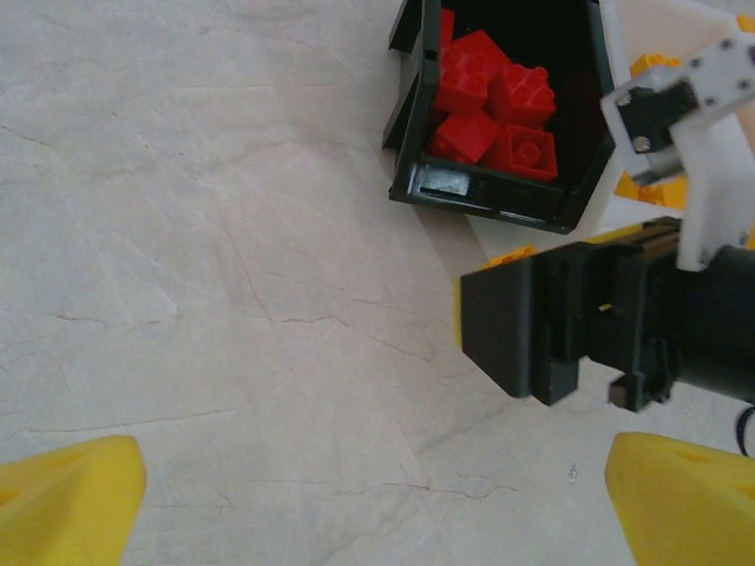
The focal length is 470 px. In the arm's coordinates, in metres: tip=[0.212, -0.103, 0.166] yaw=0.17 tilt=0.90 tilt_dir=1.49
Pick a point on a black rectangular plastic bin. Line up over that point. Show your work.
Black rectangular plastic bin: pixel (551, 34)
Spot straight below the gripper: (283, 473)
Offset right in the picture ~ 0.162 m
Offset up in the picture ~ 0.286 m
Picture right, in the arm's axes = (cos(yaw), sin(yaw)) = (cos(0.17), sin(0.17)) = (0.986, 0.169)
Picture up, in the arm's axes = (-sin(yaw), cos(yaw)) = (-0.169, 0.986)
Move = offset right * picture right + offset up * picture up = 0.162 * (0.986, 0.169) + 0.286 * (-0.169, 0.986) = (0.111, 0.309) m
Target = tip + move = (0.212, -0.103) + (0.111, 0.309) = (0.323, 0.206) m
Length of the move = sqrt(0.111**2 + 0.309**2) = 0.328 m
Already lined up (within 0.02 m)? 0.328 >= 0.02, so no
